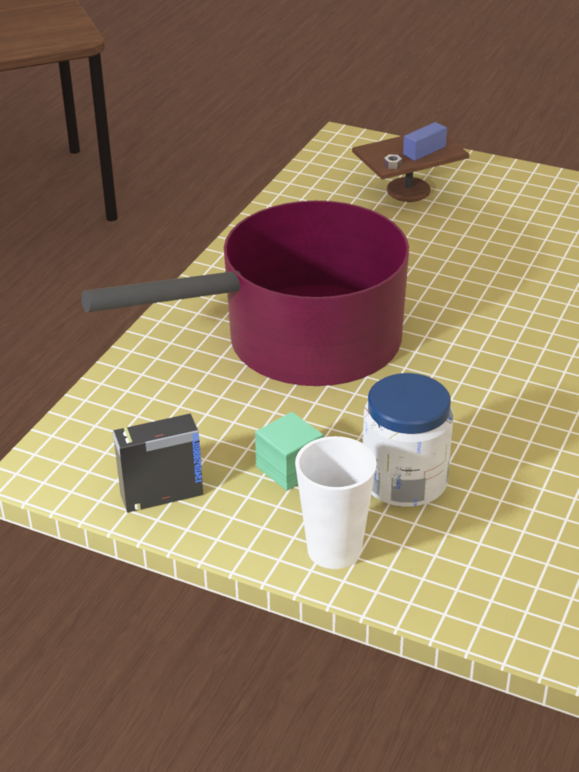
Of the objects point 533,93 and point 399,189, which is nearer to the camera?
point 399,189

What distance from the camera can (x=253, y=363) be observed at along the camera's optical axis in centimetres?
142.5

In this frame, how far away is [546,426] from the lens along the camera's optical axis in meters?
1.35

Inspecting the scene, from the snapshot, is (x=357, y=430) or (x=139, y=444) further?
(x=357, y=430)

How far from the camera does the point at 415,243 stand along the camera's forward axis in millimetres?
1635

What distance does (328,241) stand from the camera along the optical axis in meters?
1.52

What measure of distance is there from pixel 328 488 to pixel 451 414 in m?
0.17

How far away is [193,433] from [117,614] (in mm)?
1060

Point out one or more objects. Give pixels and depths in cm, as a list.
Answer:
- pot (300, 267): 154.0 cm
- block (424, 141): 166.9 cm

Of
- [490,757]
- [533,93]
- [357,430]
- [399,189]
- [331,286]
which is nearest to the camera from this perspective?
[357,430]

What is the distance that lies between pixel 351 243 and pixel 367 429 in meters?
0.35

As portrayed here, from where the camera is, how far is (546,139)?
3.54 m

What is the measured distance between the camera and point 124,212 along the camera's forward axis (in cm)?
326.0

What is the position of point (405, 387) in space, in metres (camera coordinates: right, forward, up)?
(0.109, 1.232, -0.001)

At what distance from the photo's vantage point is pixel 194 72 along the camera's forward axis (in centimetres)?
390.2

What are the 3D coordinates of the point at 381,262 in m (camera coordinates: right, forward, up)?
(0.105, 1.494, 0.140)

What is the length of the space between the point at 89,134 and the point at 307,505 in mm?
2628

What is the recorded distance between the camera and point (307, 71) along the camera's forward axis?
12.788ft
